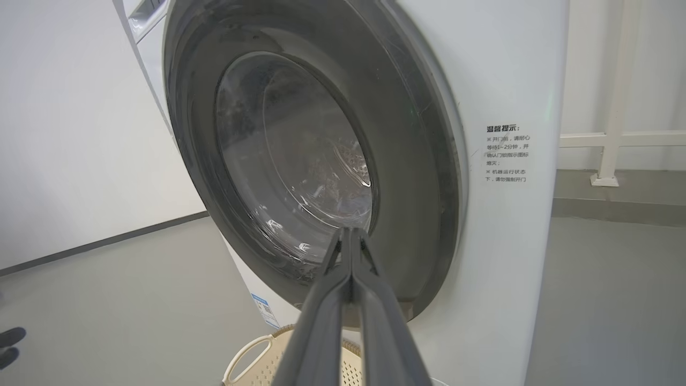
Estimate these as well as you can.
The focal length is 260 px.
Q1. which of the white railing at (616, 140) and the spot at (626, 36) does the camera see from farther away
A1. I think the white railing at (616, 140).

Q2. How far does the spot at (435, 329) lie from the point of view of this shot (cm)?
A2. The camera is 31.7 cm from the spot at (435, 329).

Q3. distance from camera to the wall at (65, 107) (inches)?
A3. That's 47.1 in.

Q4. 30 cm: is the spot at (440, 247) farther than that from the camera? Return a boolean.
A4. False

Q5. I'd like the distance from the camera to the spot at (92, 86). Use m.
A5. It's 1.201 m away.

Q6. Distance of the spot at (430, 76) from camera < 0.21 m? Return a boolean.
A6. True

